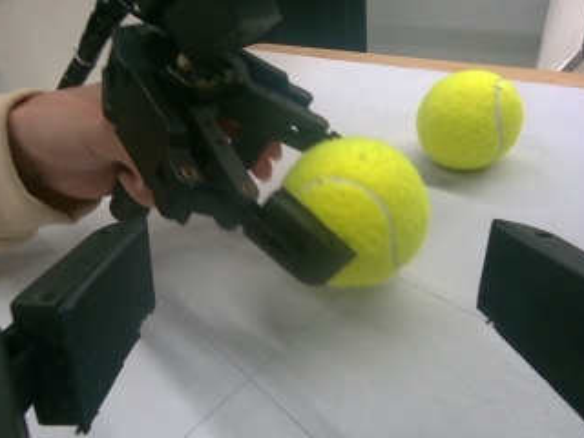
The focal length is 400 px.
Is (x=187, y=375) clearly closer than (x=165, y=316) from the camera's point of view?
Yes

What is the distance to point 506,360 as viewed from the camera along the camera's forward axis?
0.17 metres

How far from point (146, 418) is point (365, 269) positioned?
0.370 ft

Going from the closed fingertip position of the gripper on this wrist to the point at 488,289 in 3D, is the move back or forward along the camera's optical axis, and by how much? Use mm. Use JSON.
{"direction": "back", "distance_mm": 22}

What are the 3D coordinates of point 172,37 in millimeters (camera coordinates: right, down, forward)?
(-50, -76, 164)

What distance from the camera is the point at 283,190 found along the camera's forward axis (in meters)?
0.14

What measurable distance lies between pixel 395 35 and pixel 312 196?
6.183 feet

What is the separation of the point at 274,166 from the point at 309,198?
17.4 centimetres

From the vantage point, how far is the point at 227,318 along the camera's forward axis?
0.21 metres

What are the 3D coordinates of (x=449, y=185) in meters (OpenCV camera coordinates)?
(0.109, -0.023, 0.277)

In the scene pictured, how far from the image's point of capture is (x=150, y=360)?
0.19 meters

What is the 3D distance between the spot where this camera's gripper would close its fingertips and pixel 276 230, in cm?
3.1

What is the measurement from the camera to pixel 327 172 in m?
0.16

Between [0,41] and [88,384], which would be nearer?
[88,384]

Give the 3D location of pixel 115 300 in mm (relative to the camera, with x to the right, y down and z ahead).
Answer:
(-35, 16, 77)

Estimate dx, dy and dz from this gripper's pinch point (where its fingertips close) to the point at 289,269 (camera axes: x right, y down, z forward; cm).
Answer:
(-0.6, 1.2, 3.3)

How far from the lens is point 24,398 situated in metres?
0.06

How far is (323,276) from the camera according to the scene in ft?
0.48

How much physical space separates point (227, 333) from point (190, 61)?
0.13 m

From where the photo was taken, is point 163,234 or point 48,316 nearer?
point 48,316

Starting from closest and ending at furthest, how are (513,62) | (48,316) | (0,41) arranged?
(48,316) → (0,41) → (513,62)

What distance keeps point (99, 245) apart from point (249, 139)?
0.490 ft

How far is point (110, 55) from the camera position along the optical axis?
0.513ft

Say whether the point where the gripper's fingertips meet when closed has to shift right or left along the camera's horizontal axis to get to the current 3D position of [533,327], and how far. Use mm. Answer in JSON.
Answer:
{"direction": "right", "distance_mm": 41}

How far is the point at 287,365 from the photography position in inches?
7.08

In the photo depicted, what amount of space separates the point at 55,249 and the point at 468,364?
267mm

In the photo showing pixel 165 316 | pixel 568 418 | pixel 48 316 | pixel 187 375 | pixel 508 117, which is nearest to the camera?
pixel 48 316
